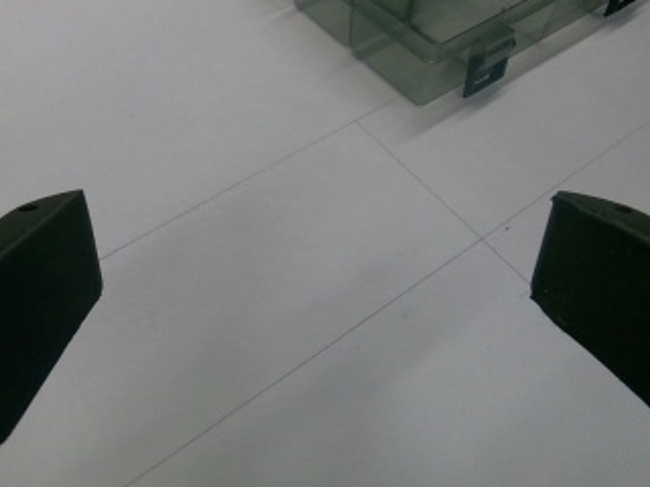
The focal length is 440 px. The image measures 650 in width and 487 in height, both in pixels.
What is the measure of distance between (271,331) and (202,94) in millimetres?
151

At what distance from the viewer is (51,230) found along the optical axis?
71 millimetres

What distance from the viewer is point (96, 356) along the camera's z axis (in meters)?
0.172

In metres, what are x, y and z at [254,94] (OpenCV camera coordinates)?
(-0.041, -0.087, 0.253)

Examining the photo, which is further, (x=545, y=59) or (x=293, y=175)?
(x=545, y=59)

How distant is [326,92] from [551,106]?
123mm

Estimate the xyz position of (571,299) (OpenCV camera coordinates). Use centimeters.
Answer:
(4.4, 1.0, 8.3)

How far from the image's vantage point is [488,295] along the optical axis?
19.3 centimetres

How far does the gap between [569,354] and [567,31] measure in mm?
208

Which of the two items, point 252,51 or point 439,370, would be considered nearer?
point 439,370

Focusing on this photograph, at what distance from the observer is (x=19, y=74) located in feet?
0.843

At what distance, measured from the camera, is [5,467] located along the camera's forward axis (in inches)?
5.89

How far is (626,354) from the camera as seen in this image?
0.246 ft

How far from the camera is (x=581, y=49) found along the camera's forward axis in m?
0.275

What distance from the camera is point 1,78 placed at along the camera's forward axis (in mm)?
255

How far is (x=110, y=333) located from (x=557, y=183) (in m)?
0.218

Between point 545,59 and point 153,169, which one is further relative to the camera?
point 545,59

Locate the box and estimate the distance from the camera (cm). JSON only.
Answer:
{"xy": [435, 51], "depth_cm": 21.4}
